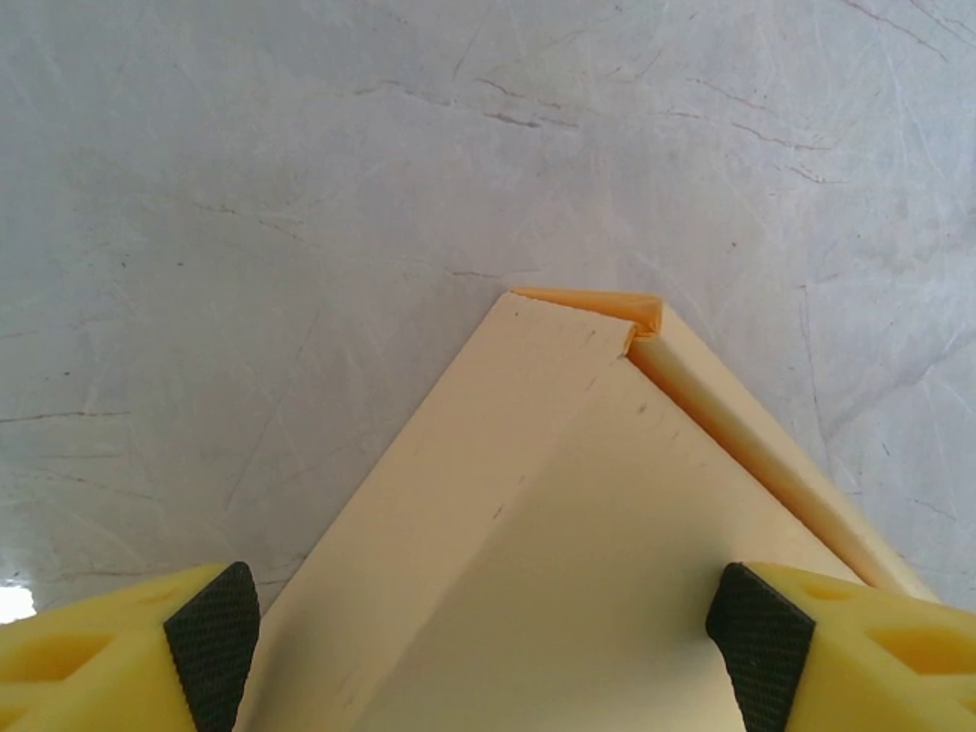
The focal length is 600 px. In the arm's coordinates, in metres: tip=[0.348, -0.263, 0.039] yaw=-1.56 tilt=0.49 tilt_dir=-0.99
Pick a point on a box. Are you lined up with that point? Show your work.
Box: pixel (580, 534)
Where the gripper would land: (484, 594)
Gap right in the image ≈ 0.006 m
Gap up in the image ≈ 0.017 m
Image right, in the arm's axes = (cos(yaw), sin(yaw)) = (cos(-1.56), sin(-1.56)) = (0.011, -1.000)
Image up, in the arm's axes = (-sin(yaw), cos(yaw)) = (1.000, 0.011)
Move = gap right · image right + gap up · image up = 0.006 · (0.011, -1.000) + 0.017 · (1.000, 0.011) = (0.017, -0.006) m
New position = tip + move = (0.348, -0.263) + (0.017, -0.006) = (0.365, -0.269) m
Length of the move = √(0.017² + (-0.006)²) = 0.018 m
Lined up (within 0.02 m)? 0.018 < 0.02, so yes
